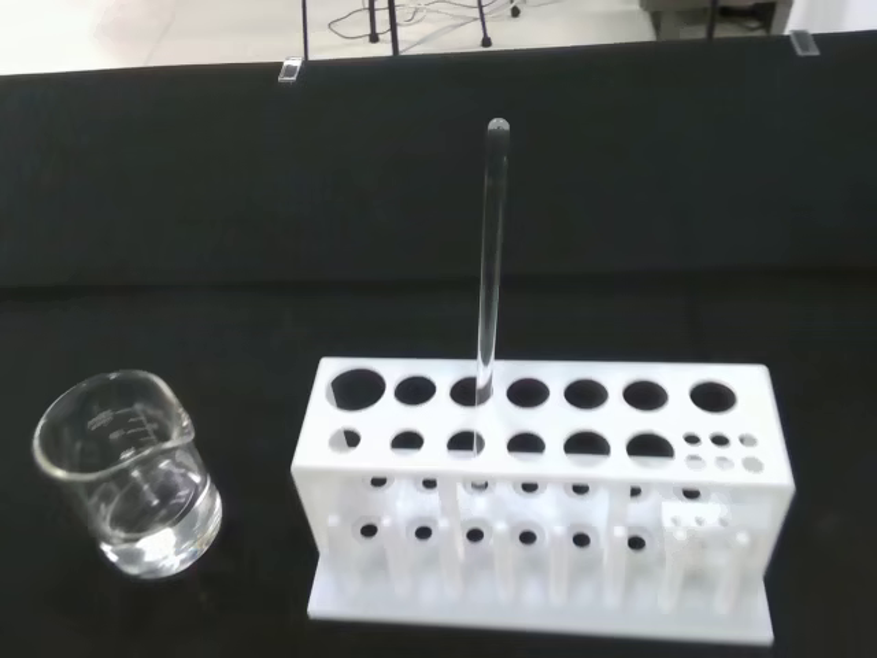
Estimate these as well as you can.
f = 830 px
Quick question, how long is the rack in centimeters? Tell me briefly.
Roughly 22.6 centimetres.

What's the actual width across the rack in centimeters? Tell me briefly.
roughly 13.5 centimetres

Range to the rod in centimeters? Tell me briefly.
I'd estimate 34.4 centimetres.

